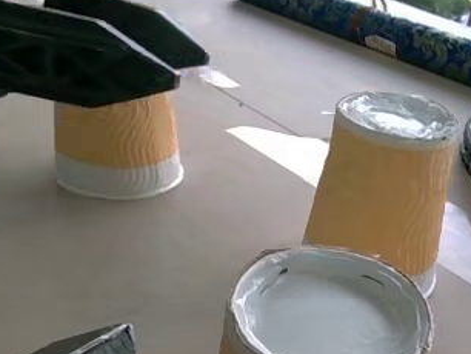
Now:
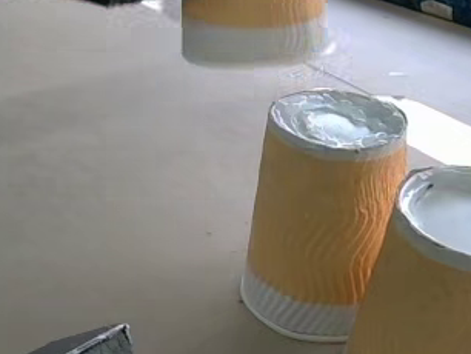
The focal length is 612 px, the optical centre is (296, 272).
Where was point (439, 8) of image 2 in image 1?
[383, 44]
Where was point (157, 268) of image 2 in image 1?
[16, 336]
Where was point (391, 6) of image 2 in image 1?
[337, 40]
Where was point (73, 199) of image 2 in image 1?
out of view
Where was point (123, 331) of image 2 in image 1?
on the gripper
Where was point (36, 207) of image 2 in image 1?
out of view
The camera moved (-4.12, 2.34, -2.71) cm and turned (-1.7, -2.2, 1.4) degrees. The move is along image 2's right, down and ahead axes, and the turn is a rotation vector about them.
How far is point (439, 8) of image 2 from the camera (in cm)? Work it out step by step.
In image 1: (383, 44)
Lens distortion: small
With the camera's turn undone = (383, 44) rotated by (1.7, 2.2, -1.4) degrees = (402, 19)
Disparity in x = 402 - 439 = -37 px
Pixels from centre = 402 - 296 = 106 px
Depth = (focal length * move right - pixels from centre * move ahead) / disparity = (612 * (-4.12) - 106 * (-2.71)) / (-37) = (-2521.44 - (-287.26)) / (-37) = -2234.18 / (-37) = 60.4 cm
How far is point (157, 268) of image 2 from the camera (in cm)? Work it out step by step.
In image 1: (16, 336)
Lens distortion: small
With the camera's turn undone = (16, 336) rotated by (1.7, 2.2, -1.4) degrees = (46, 323)
Disparity in x = 46 - 157 = -111 px
Pixels from centre = 46 - 296 = -250 px
Depth = (focal length * move right - pixels from centre * move ahead) / disparity = (612 * (-4.12) - (-250) * (-2.71)) / (-111) = (-2521.44 - 677.5) / (-111) = -3198.94 / (-111) = 28.8 cm
